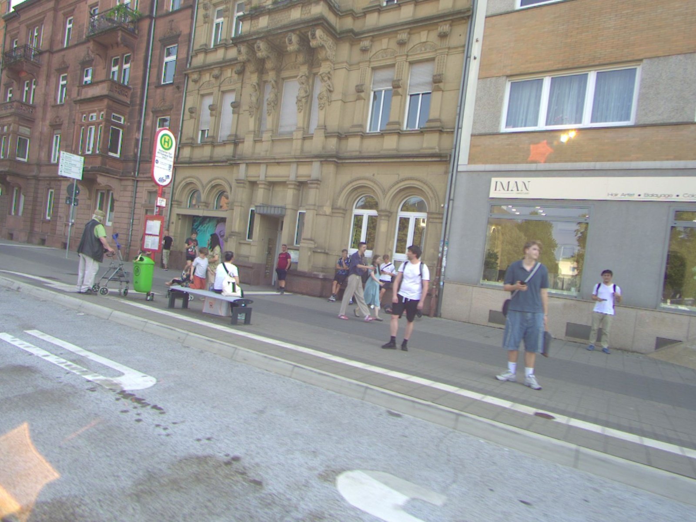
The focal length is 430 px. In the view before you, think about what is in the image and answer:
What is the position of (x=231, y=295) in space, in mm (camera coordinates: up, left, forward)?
(-610, 2126, 7772)

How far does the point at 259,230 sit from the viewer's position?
1685 centimetres

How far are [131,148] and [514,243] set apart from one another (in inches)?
746

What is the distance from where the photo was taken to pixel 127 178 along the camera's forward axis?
853 inches

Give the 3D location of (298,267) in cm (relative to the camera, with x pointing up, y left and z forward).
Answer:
(-22, 179, 1542)

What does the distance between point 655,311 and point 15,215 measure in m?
35.5

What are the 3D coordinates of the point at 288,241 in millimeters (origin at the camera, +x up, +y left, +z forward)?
(710, 2226, 16031)

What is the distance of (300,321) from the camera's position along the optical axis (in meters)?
9.36

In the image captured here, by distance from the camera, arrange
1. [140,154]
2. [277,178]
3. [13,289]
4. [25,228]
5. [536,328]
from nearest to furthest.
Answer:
[536,328]
[13,289]
[277,178]
[140,154]
[25,228]

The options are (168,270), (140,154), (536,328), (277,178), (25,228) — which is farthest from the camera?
(25,228)

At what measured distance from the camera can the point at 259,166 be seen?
17.1m

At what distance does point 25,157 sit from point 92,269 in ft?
85.1

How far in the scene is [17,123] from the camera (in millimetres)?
27403

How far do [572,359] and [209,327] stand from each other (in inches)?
276

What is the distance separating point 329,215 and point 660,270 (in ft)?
31.8

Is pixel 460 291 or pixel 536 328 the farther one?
pixel 460 291

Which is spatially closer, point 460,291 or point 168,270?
point 460,291

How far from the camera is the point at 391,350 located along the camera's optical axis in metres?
7.10

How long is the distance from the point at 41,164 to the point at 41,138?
5.36 ft

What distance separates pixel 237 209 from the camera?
57.1 ft

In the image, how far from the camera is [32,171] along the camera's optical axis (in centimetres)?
2779

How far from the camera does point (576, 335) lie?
11.1m

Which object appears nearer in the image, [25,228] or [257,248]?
[257,248]
